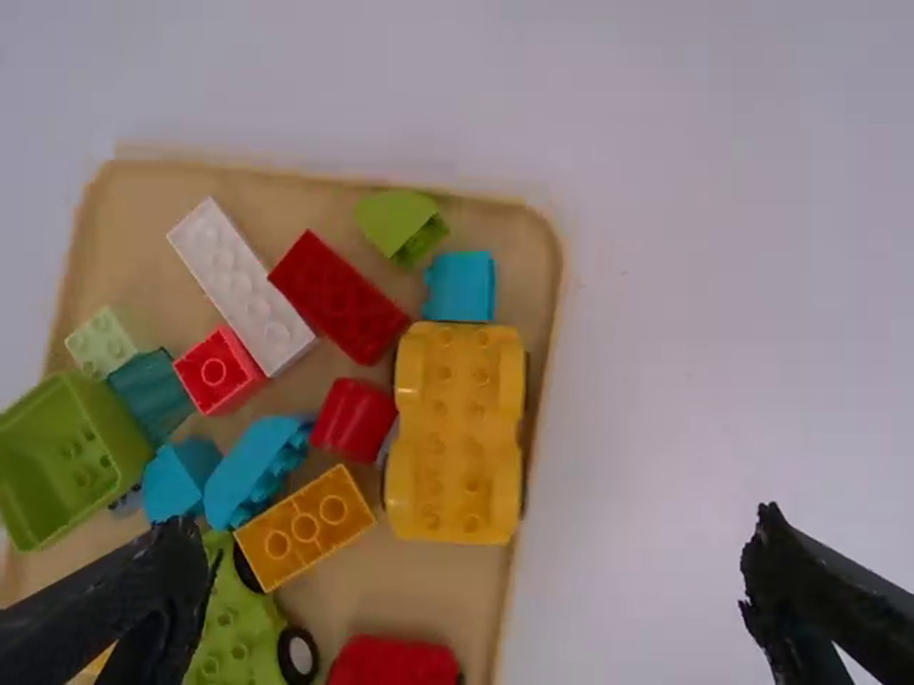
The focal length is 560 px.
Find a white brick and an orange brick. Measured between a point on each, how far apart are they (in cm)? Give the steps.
White brick: pixel (242, 286), depth ~ 28.9 cm
Orange brick: pixel (306, 525), depth ~ 26.2 cm
Difference in the image plane ~ 12.3 cm
Depth difference = 28.9 - 26.2 = 2.7 cm
Straight-line distance = sqrt(difference in the image plane**2 + depth difference**2) = sqrt(12.3**2 + 2.7**2) = 12.6 cm
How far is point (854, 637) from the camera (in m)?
0.069
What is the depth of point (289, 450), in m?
0.265
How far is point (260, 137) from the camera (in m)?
0.316
